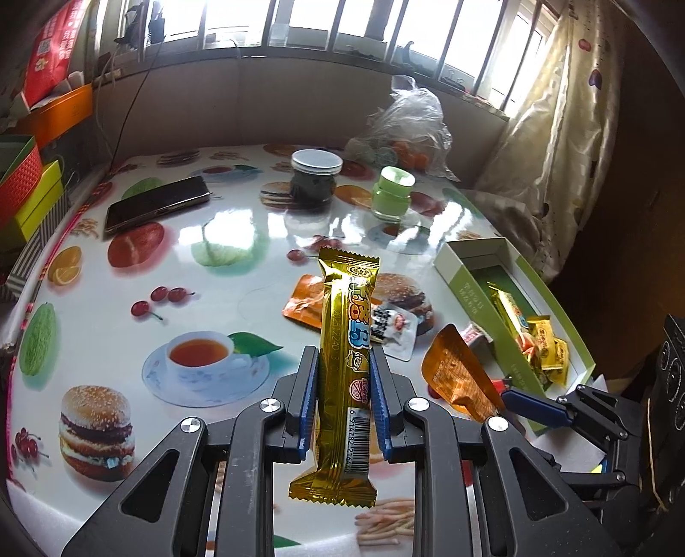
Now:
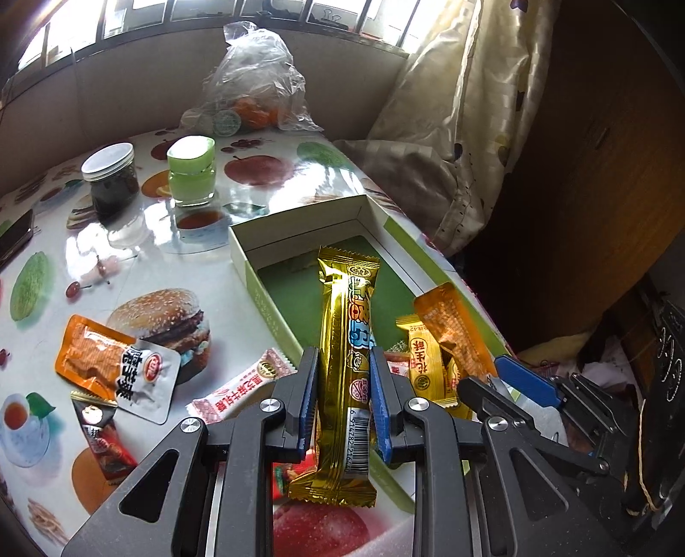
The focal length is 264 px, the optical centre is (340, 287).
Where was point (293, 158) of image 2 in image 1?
[441, 199]
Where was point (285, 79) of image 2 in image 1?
[439, 135]
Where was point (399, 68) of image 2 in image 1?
[501, 130]
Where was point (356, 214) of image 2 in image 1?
[496, 250]
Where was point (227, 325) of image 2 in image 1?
[441, 303]
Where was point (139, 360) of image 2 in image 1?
[388, 316]
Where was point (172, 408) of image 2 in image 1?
[414, 351]
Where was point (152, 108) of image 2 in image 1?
[311, 125]
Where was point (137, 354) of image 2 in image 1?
[385, 312]
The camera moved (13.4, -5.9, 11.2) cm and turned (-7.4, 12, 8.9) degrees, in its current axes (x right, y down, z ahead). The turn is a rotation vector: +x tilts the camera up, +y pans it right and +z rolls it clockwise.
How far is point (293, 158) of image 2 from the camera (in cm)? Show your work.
Same point in image 1: (441, 199)
Lens distortion: too large to triangulate
Estimated depth ≈ 34.4 cm
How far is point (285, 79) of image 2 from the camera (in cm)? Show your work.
Same point in image 1: (439, 135)
Lens distortion: too large to triangulate
Estimated depth ≈ 29.6 cm
